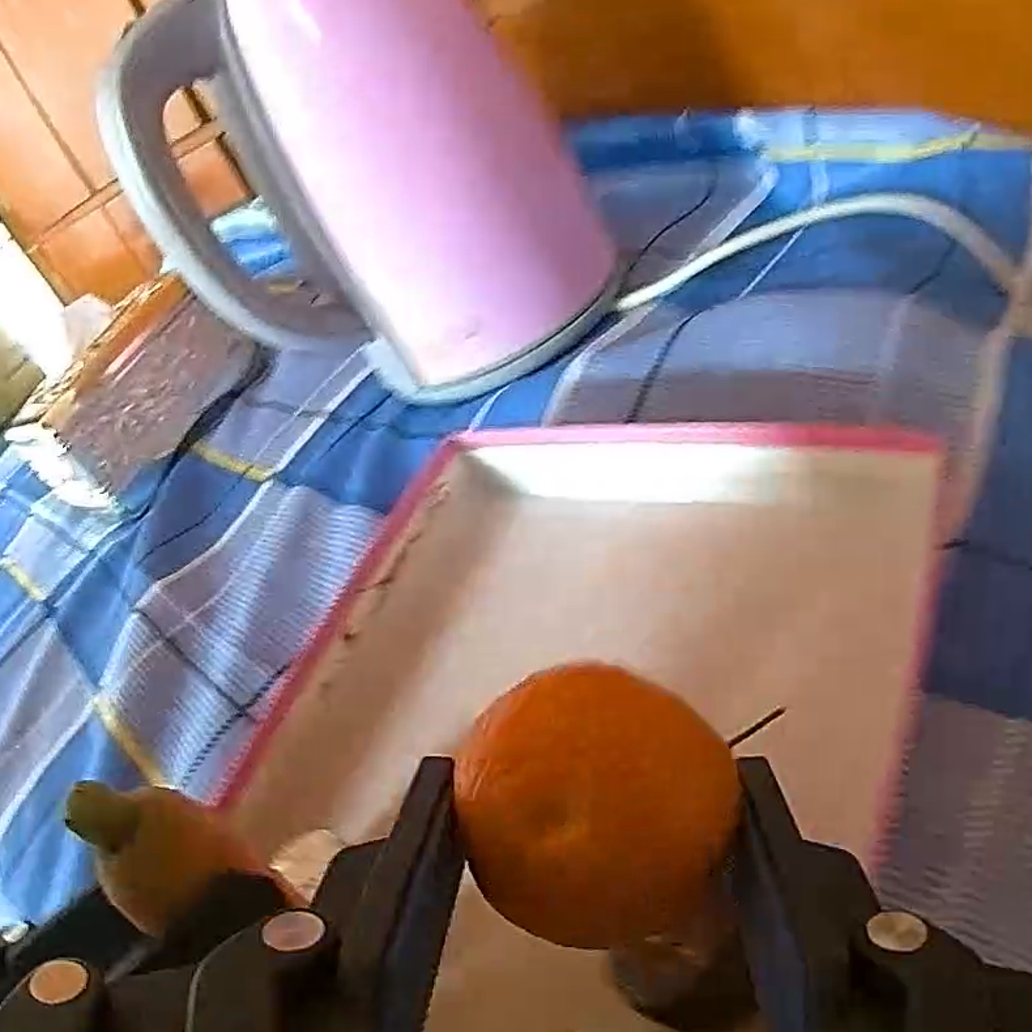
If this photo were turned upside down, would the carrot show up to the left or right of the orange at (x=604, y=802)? Right
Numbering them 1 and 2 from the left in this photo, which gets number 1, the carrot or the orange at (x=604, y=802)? The carrot
